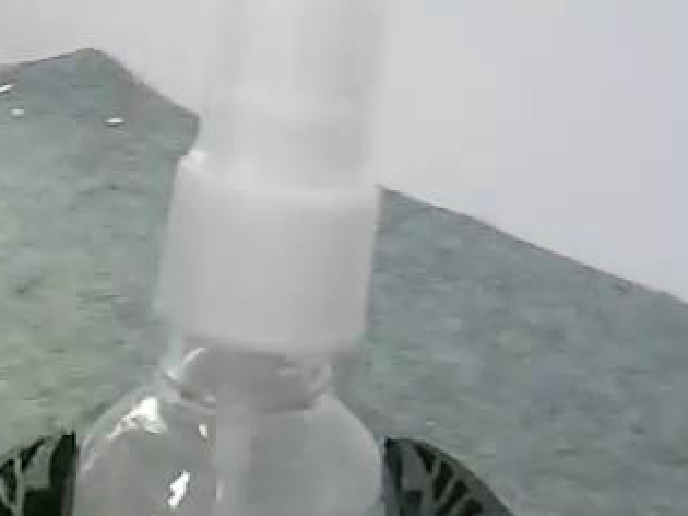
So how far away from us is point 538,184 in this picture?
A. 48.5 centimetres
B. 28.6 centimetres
A
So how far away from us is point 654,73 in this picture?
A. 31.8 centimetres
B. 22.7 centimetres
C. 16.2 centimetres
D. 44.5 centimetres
D
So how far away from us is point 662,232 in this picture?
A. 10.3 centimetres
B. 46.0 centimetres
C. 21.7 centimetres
B
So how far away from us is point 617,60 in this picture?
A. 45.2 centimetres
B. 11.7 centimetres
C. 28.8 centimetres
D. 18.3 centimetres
A
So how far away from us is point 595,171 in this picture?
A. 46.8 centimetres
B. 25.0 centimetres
A
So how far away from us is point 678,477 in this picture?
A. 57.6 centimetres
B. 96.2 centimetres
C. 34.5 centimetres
C
